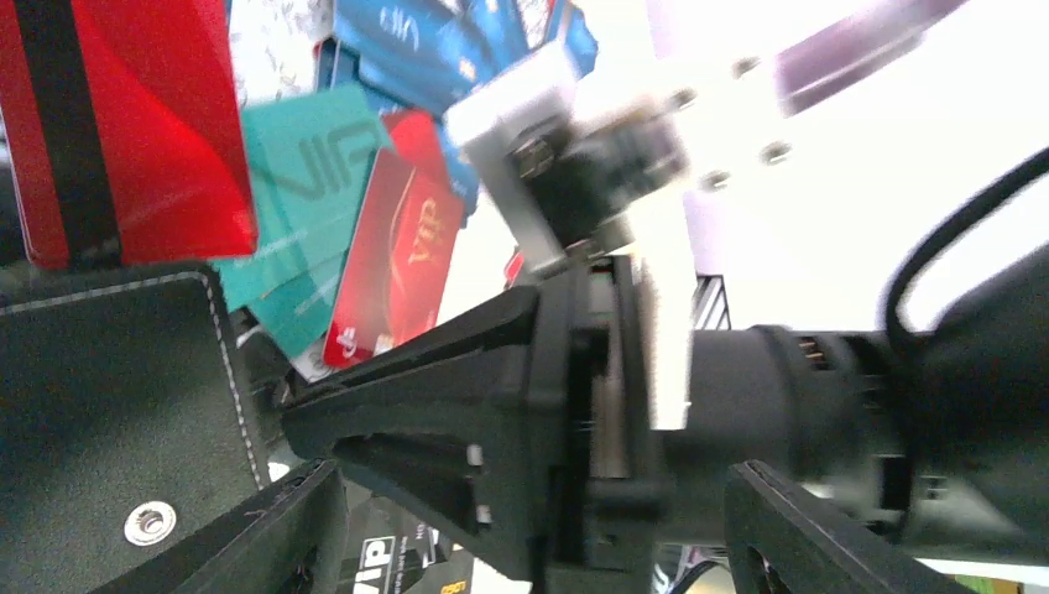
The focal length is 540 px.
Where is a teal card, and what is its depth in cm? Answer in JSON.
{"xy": [314, 135], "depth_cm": 18.7}
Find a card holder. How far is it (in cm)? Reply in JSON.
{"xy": [129, 420], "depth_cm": 12.1}
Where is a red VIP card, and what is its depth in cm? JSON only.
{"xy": [391, 290], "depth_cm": 21.5}
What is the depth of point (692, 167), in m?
0.09
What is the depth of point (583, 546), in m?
0.10
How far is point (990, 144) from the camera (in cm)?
47.6
